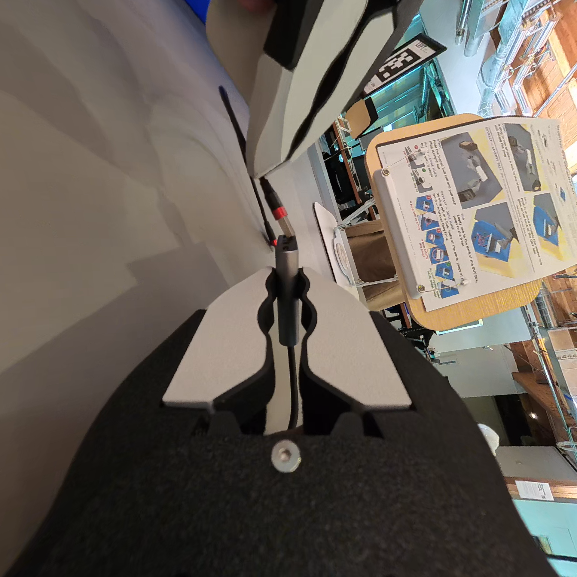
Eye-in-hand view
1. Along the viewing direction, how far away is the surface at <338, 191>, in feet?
9.2 feet
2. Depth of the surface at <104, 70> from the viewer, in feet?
0.5 feet
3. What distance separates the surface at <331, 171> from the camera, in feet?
9.0 feet
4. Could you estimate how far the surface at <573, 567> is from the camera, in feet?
11.0 feet
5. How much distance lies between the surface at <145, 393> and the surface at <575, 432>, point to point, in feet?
24.4 feet
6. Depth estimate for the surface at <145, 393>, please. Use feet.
0.2 feet
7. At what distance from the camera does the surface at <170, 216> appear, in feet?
0.5 feet
